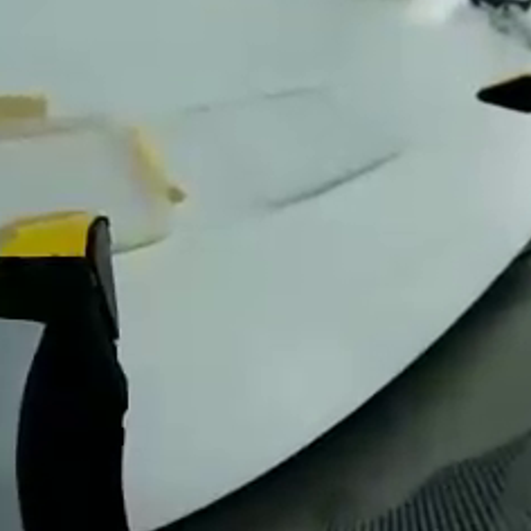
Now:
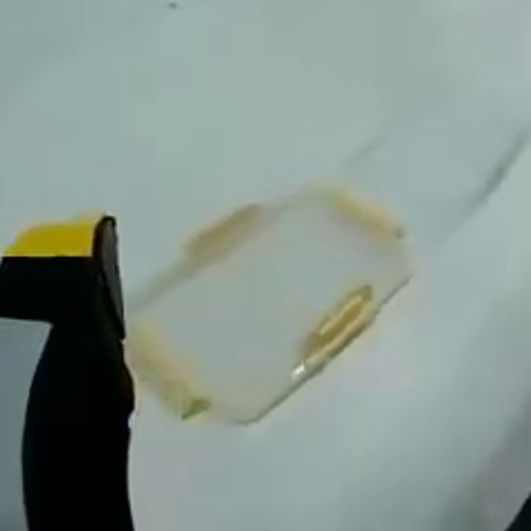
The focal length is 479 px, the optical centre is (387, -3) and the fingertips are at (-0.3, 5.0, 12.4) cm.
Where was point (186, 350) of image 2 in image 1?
out of view
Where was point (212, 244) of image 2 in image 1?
out of view
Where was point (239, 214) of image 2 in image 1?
[27, 102]
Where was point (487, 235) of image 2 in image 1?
[281, 235]
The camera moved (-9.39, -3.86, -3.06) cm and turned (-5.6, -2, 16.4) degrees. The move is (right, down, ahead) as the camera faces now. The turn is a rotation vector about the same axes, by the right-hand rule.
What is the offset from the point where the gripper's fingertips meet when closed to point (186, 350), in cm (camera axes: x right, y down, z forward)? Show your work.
Same point in image 1: out of view, so can't triangulate
Depth ~ 19.8 cm
Right of the camera ~ -11.4 cm
Down from the camera ~ 20.1 cm
From the fingertips = (right, down, depth) - fingertips = (-11.4, 20.1, 19.8) - (-0.3, 5.0, 12.4) = (-11.1, 15.1, 7.4) cm
Would the fingertips close on that exact spot? no
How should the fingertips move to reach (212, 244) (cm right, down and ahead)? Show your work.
Same point in image 1: out of view, so can't triangulate
Depth ~ 26.7 cm
Right of the camera ~ -11.4 cm
Down from the camera ~ 16.1 cm
From the fingertips = (right, down, depth) - fingertips = (-11.4, 16.1, 26.7) - (-0.3, 5.0, 12.4) = (-11.1, 11.1, 14.3) cm
Would the fingertips close on that exact spot? no
